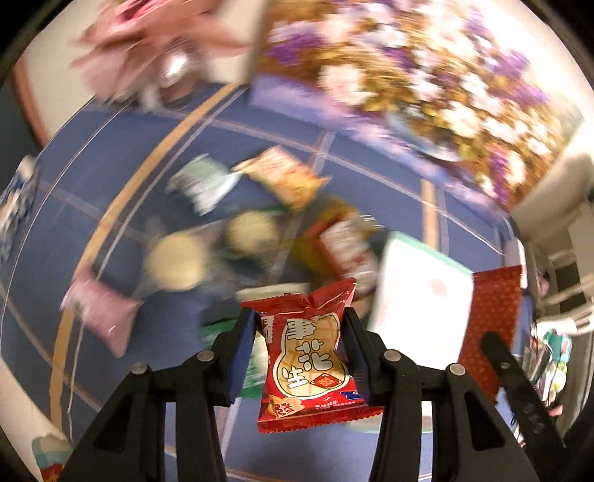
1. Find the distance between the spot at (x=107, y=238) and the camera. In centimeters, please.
That's 21.5 cm.
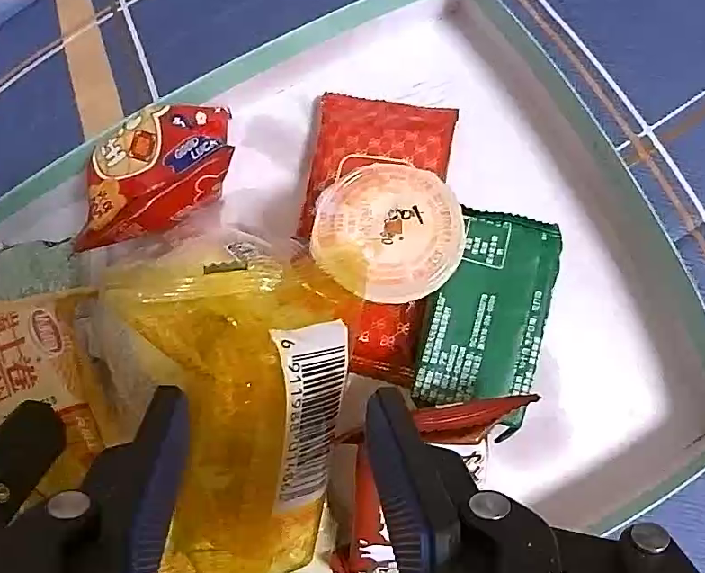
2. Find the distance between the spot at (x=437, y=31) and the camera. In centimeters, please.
That's 24.4 cm.
